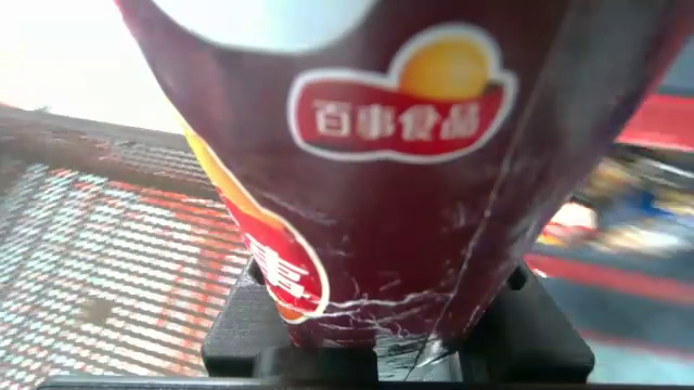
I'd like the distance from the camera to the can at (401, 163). 3.5 centimetres from the camera.
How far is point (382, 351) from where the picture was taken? 7.1 centimetres, roughly.
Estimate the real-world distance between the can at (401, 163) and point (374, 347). Around 4.7 centimetres.
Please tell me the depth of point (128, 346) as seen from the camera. Around 34.7 centimetres.
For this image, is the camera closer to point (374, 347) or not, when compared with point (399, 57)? Nope
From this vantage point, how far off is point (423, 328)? Approximately 6.4 centimetres.
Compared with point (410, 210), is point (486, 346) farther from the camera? Yep
